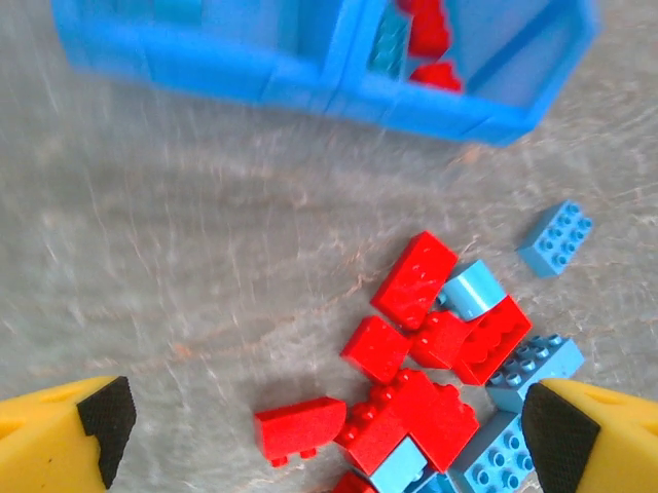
To pass between the small red lego near (499,331) and the small red studded plastic brick near (377,348) without going around either, which side of the small red studded plastic brick near (377,348) should the fingers skim past, left or right?
right
To put the small red studded plastic brick near (377,348) on the opposite side of the small red lego near (499,331) in the camera's view, should it be moved right or left?
right
If a sideways scanning beam hits the light-blue brick near (553,356) after the red lego brick near (298,428), is it travelling toward the left or right?
right
Going straight to the red lego brick near (298,428) from the light-blue brick near (553,356), does the wrist move toward the image's right or left side?
left
